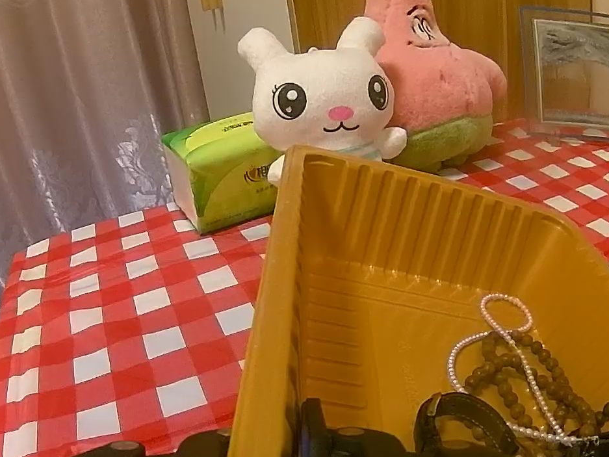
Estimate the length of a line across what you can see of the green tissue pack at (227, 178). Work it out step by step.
True span ≈ 10.4 cm
Opposite edges: (212, 121), (240, 223)
Apparent span = √((240 − 212)² + (223 − 121)²) = 106 px
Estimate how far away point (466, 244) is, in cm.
30.1
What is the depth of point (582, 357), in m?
0.241
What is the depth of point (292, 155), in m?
0.273
